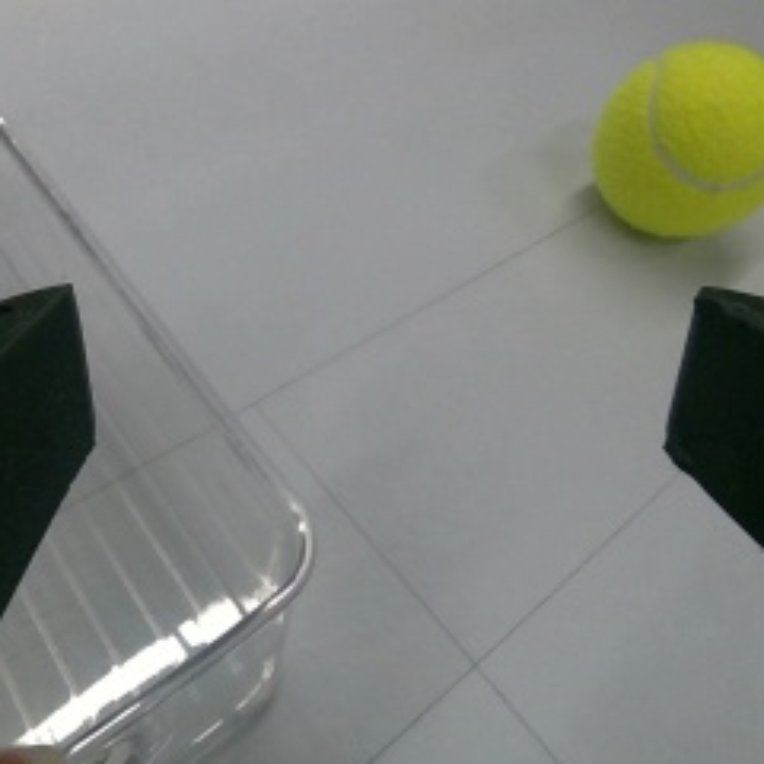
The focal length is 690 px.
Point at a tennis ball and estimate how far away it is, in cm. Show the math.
Location: (695, 135)
Edges: (631, 75), (759, 203)
Size in pixels = √((759 - 631)² + (203 - 75)²) = 181 px
True size ≈ 6.3 cm
Distance from the camera = focal length · true size / size in pixels = 690 · 6.3 / 181 = 24.0 cm
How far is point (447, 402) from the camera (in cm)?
21.0
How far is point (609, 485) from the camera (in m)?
0.20
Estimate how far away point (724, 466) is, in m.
0.09
